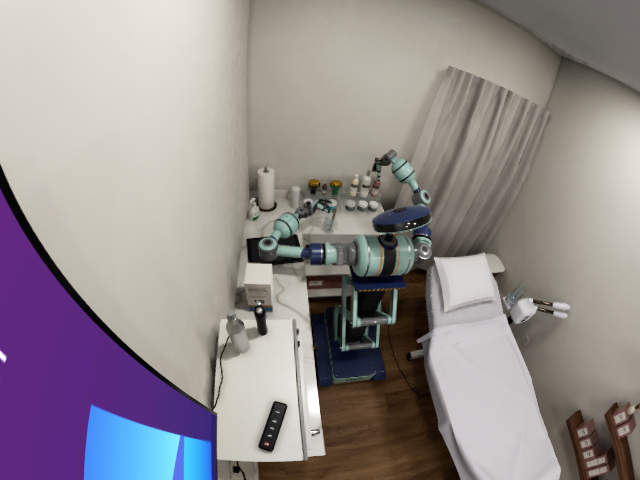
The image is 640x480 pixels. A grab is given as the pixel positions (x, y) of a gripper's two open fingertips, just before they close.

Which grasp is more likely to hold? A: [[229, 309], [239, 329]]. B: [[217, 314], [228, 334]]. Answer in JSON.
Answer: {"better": "A", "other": "misses"}

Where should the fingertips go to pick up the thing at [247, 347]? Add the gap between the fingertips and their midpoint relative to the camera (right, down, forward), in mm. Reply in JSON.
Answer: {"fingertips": [[220, 323], [244, 318]], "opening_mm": 64, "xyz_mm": [-222, 206, 620]}

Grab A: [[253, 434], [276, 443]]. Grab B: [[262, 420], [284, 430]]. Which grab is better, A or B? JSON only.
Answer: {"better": "B", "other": "off_balance"}

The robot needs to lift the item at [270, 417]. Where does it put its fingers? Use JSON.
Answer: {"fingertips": [[261, 422], [284, 430]]}

